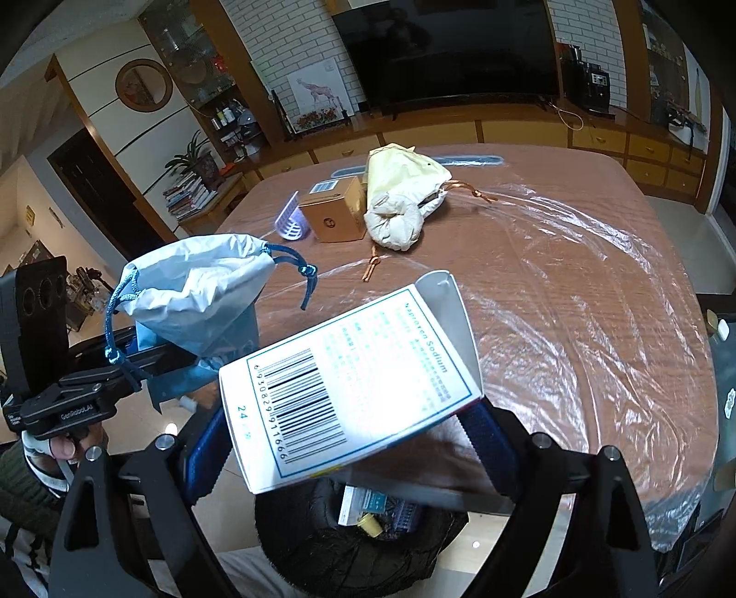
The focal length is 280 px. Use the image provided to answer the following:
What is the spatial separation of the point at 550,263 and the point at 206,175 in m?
2.067

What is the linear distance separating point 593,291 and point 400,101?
1709 millimetres

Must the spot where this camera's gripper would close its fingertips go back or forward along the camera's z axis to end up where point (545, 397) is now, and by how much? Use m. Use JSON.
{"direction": "forward", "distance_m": 0.022}

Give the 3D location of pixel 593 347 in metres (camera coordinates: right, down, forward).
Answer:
(0.174, 0.027, 0.153)

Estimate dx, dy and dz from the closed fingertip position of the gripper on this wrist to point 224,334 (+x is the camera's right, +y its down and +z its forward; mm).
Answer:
(-76, -23, 19)

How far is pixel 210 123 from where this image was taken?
1.736 metres

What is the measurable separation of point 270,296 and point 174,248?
0.617 ft

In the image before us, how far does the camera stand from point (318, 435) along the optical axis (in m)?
0.077

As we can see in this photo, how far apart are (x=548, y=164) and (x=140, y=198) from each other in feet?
6.946

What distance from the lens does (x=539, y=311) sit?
18.7 cm

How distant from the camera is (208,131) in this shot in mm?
1757

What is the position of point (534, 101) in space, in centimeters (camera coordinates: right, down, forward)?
(108.9, -127.4, 110.3)

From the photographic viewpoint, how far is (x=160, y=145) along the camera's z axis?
4.540 ft

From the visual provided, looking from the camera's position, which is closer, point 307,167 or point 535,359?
point 535,359

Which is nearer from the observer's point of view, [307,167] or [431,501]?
[431,501]

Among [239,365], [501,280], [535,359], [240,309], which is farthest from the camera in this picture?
[501,280]

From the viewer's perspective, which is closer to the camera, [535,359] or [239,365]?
[239,365]

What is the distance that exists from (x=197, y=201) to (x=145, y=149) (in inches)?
23.66

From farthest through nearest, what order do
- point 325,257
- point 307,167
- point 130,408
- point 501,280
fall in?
point 130,408 > point 307,167 > point 325,257 > point 501,280

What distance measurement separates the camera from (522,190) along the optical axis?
26.9 centimetres

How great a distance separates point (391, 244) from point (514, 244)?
4.67 inches

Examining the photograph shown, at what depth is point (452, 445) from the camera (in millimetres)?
159

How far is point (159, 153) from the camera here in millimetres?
1394

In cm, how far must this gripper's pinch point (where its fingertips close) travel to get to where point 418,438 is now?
7.4

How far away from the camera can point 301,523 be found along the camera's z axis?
31.6 cm

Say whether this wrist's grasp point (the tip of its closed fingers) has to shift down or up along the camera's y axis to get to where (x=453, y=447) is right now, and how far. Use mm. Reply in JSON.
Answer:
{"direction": "down", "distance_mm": 51}

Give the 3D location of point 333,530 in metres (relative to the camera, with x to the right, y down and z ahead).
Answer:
(-0.036, 0.354, 0.356)
